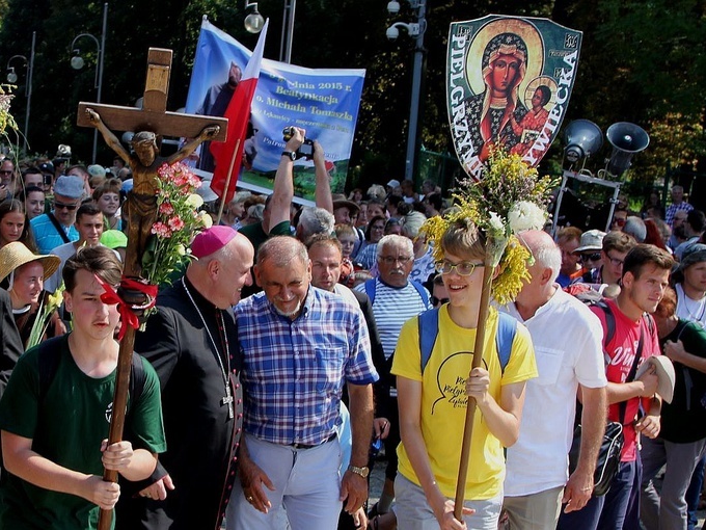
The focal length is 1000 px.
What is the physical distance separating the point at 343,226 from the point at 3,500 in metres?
4.95

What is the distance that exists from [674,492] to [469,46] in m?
5.68

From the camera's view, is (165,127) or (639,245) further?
(639,245)

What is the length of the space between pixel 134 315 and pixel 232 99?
6.00 metres

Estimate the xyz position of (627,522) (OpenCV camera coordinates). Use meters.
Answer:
(1.69, 1.58, 6.19)

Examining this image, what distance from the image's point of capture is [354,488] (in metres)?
4.84

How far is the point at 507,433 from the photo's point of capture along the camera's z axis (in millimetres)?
4413

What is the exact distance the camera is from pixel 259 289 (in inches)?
258

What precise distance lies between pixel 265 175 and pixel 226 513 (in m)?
5.18

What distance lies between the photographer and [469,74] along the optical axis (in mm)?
10769

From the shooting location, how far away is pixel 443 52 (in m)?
30.2

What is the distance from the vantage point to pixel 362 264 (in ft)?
32.6

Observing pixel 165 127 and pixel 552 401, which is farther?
pixel 552 401

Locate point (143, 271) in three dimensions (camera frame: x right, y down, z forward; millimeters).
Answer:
(-741, 24, 3533)

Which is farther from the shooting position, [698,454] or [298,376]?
[698,454]

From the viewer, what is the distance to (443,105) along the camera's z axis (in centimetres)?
3159

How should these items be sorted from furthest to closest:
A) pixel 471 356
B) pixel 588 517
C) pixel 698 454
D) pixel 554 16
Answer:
pixel 554 16
pixel 698 454
pixel 588 517
pixel 471 356

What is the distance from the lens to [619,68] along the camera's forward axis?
25272mm

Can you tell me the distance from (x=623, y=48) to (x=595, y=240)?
37.9 feet

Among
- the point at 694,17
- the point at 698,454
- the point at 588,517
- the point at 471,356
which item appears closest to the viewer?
the point at 471,356

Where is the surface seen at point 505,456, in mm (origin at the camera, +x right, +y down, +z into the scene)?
(750, 945, 4945)

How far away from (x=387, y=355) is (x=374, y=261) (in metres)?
2.44

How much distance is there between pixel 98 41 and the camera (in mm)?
38423
